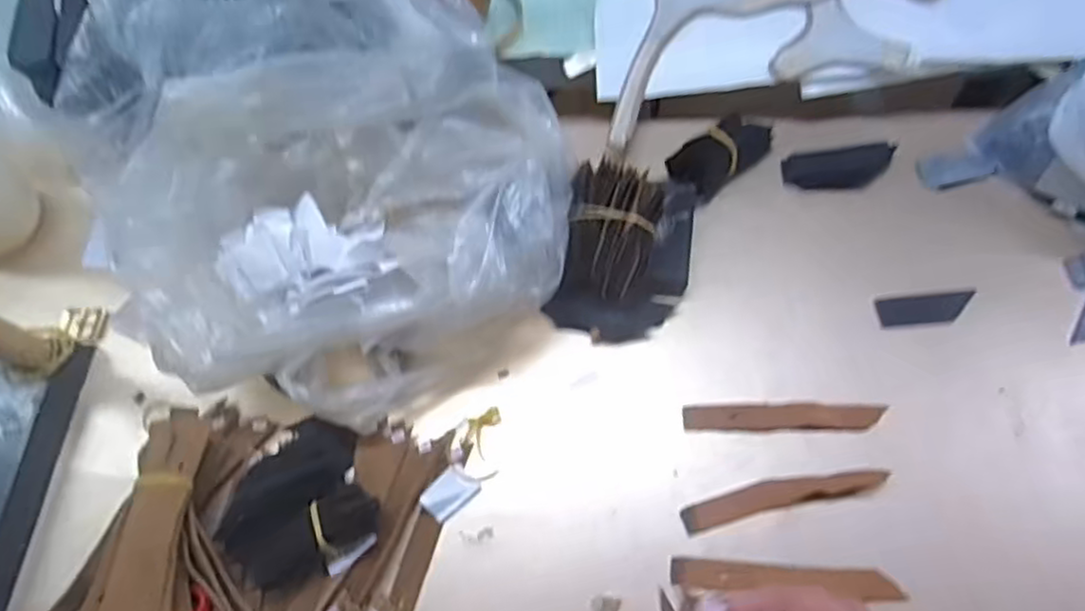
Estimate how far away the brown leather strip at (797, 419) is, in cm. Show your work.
Endpoints: (681, 419), (883, 415)
Real size ≈ 12.7 cm
Size in pixels = sqrt((883 - 681)^2 + (419 - 415)^2) = 202 px
Focal length ≈ 710 px
Depth = focal length * real size / size in pixels = 710 * 12.7 / 202 = 44.6 cm
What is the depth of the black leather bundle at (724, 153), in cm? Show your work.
Endpoints: (680, 183), (757, 123)
Real size ≈ 7.2 cm
Size in pixels = sqrt((757 - 680)^2 + (183 - 123)^2) = 98 px
Depth = focal length * real size / size in pixels = 710 * 7.2 / 98 = 52.2 cm
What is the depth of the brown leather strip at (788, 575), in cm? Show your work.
Endpoints: (669, 571), (900, 587)
Real size ≈ 13.3 cm
Size in pixels = sqrt((900 - 669)^2 + (587 - 571)^2) = 232 px
Depth = focal length * real size / size in pixels = 710 * 13.3 / 232 = 40.7 cm
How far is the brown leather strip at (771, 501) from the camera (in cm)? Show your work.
Endpoints: (682, 522), (888, 470)
Real size ≈ 12.7 cm
Size in pixels = sqrt((888 - 682)^2 + (522 - 470)^2) = 212 px
Depth = focal length * real size / size in pixels = 710 * 12.7 / 212 = 42.5 cm
